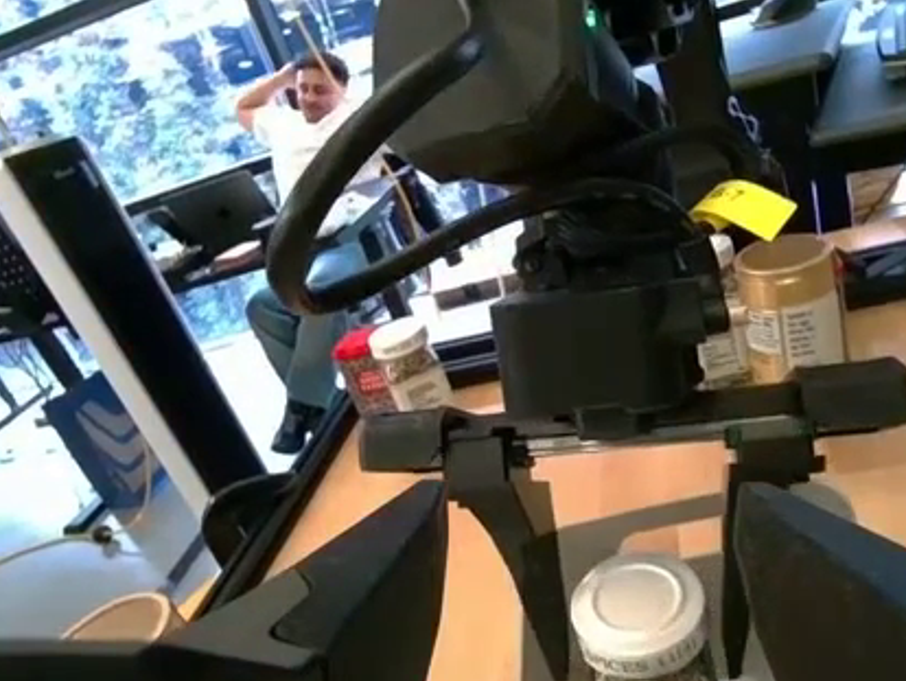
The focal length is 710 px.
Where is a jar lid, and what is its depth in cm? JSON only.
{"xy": [640, 594], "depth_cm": 23.5}
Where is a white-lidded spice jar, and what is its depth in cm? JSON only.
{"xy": [401, 351], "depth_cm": 53.2}
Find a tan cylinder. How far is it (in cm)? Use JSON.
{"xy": [786, 268], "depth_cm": 43.7}
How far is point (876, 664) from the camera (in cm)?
7.0
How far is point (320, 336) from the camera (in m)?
2.54
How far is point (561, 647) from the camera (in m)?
0.25
